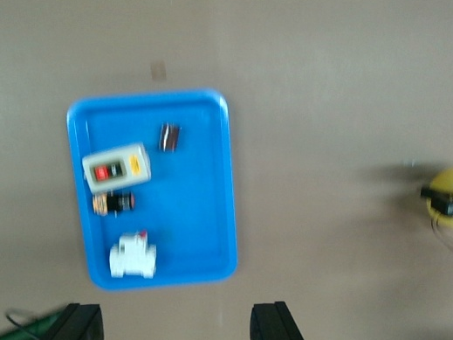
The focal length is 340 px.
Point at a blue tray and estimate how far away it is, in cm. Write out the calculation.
Pixel: (184, 207)
Opposite edges: (145, 95), (160, 285)
Size in the image = sqrt((160 - 145)^2 + (285 - 95)^2) = 191 px
Actual size ≈ 32.8 cm
Distance = focal length * actual size / size in the image = 340 * 32.8 / 191 = 58.4 cm
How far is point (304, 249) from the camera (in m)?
0.637
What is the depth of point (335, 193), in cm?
61.9
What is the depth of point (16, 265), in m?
0.615
